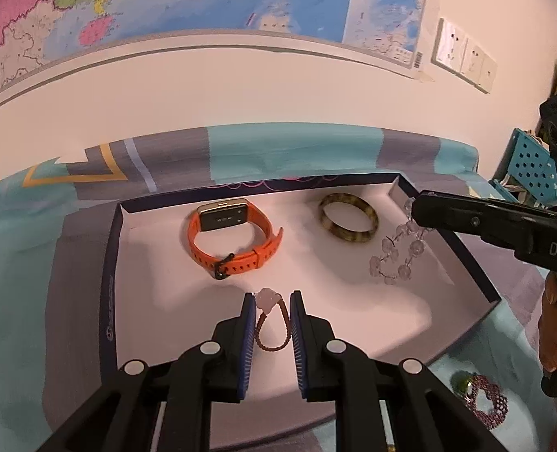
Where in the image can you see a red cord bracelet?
(272, 332)

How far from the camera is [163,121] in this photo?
238 mm

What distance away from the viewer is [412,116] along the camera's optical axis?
35.2cm

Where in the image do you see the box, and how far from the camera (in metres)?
(108, 299), 0.124 metres

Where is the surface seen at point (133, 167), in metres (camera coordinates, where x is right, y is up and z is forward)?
(-0.158, 0.066, 0.237)

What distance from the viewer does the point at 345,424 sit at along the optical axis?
46 millimetres

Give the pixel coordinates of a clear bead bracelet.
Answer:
(397, 254)

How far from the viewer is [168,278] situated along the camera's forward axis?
6.57 inches

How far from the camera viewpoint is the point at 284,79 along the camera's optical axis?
0.256 metres

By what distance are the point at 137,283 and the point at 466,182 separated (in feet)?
1.692

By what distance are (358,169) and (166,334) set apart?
32.9 centimetres

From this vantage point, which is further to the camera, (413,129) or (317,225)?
(413,129)

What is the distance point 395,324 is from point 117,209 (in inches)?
9.28

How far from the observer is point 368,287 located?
186mm

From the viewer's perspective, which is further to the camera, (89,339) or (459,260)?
(459,260)

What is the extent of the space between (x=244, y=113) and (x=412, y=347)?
28.5 centimetres

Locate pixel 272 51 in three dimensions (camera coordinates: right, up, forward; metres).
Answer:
(-0.005, 0.193, 0.227)

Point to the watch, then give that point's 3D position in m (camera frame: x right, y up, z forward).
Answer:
(228,238), at (-0.041, -0.010, 0.202)

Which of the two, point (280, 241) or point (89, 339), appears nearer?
point (89, 339)

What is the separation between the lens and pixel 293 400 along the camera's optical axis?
0.120 m

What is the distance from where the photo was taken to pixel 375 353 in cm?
14.7
